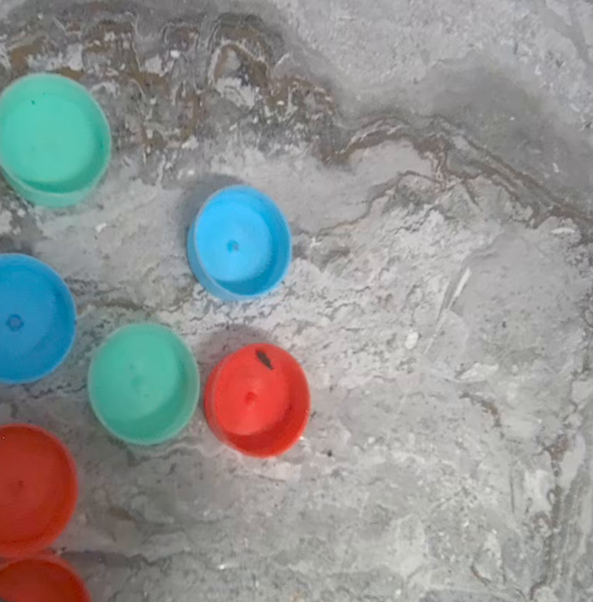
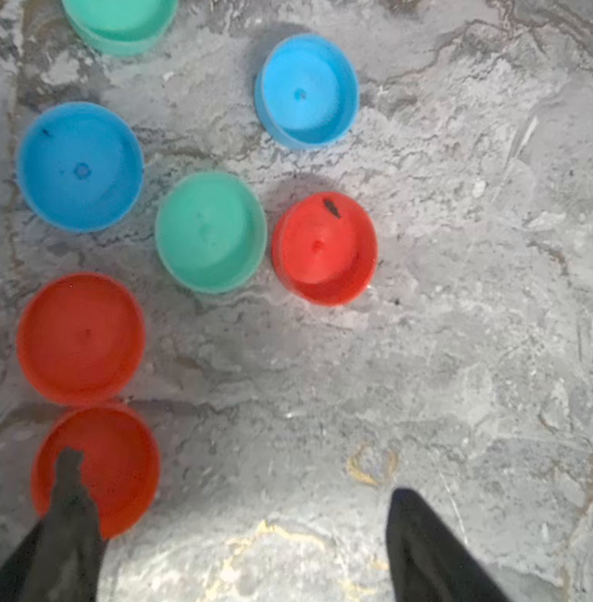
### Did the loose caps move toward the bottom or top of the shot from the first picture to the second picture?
top

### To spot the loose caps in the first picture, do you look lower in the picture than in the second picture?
yes

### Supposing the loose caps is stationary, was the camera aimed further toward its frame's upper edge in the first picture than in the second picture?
yes

